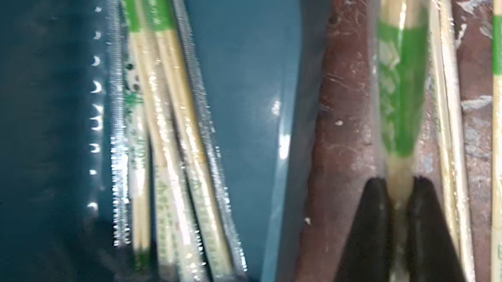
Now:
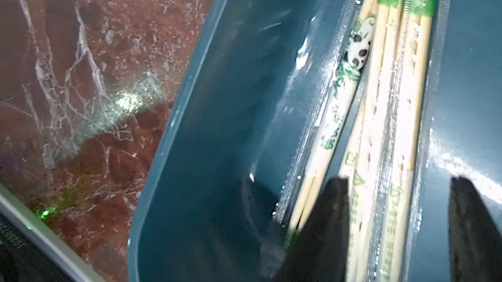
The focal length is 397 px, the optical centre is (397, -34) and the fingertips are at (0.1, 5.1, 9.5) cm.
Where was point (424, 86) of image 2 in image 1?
[190, 88]
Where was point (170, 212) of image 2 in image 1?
[11, 270]
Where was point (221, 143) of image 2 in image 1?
[33, 198]
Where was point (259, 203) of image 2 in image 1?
[104, 237]
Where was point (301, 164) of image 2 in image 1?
[124, 190]
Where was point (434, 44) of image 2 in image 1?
[185, 51]
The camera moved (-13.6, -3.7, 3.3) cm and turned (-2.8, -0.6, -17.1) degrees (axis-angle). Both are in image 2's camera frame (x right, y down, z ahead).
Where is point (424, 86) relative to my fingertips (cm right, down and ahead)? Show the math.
Same point in image 1: (190, 88)
Lens distortion: small
With the camera's turn undone = (190, 88) rotated by (2.8, 0.6, 17.1) degrees = (174, 3)
Parallax in x = 174 − 424 = -250 px
Pixels from centre = 174 − 397 = -223 px
Depth = (focal length × move right − pixels from centre × move ahead) ÷ parallax = (397 × (-13.6) − (-223) × 3.3) ÷ (-250) = (-5399.2 − (-735.9)) ÷ (-250) = -4663.3 ÷ (-250) = 18.7 cm
Right of the camera ≈ 1.2 cm
Down from the camera ≈ 5.2 cm
Offset = (right, down, depth) − fingertips = (1.2, 5.2, 18.7) − (0.1, 5.1, 9.5) = (1.1, 0.1, 9.2) cm
If I closed now, would that point be between the fingertips? no
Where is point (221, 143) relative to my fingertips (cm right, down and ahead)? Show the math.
Same point in image 1: (33, 198)
Lens distortion: small
With the camera's turn undone = (33, 198) rotated by (2.8, 0.6, 17.1) degrees = (0, 59)
Parallax in x = 0 − 221 = -221 px
Pixels from centre = 0 − 397 = -397 px
Depth = (focal length × move right − pixels from centre × move ahead) ÷ parallax = (397 × (-13.6) − (-397) × 3.3) ÷ (-221) = (-5399.2 − (-1310.1)) ÷ (-221) = -4089.1 ÷ (-221) = 18.5 cm
Right of the camera ≈ -8.2 cm
Down from the camera ≈ 7.7 cm
Offset = (right, down, depth) − fingertips = (-8.2, 7.7, 18.5) − (0.1, 5.1, 9.5) = (-8.3, 2.6, 9.0) cm
If I closed now, would that point be between the fingertips? no
